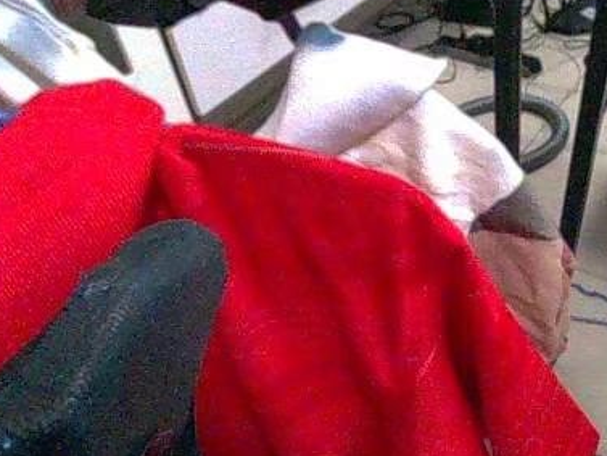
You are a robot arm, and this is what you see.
How far is the spot at (527, 363) from me, looking through this camera (metres)? Answer: 0.257 m
How far is the spot at (132, 303) from me, looking through this camera (metres)? Answer: 0.073 m
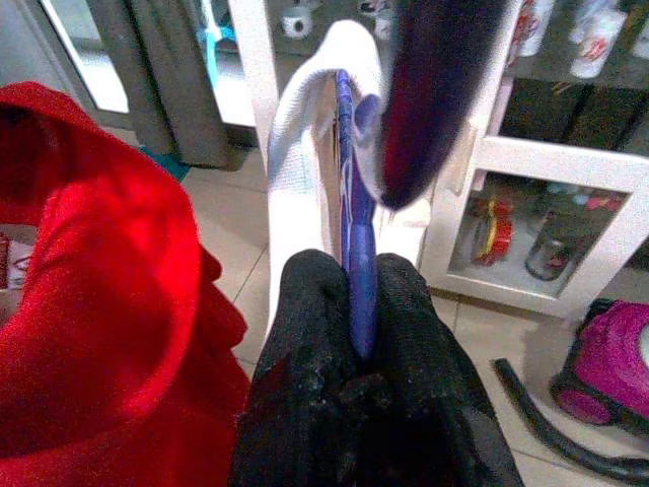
How far is the spot at (610, 447) from me, looking through this camera (metres)? Answer: 0.809 m
How far is the spot at (294, 93) from me, looking through this camera (metres)? Answer: 0.150 m
